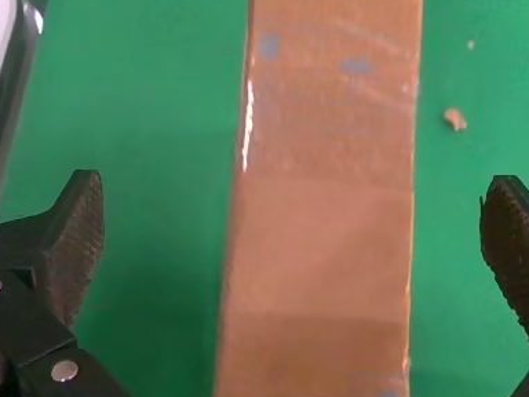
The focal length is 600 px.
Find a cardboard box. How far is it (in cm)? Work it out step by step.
Location: (313, 319)
Edges: (231, 195), (412, 201)
Span in pixels = √((412 - 231)² + (201 - 195)²) = 181 px
True span ≈ 5.2 cm
Distance from the camera = focal length · true span / span in pixels = 600 · 5.2 / 181 = 17.2 cm
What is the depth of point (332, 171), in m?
0.173
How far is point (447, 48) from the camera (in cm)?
43.5
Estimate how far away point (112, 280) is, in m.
0.403
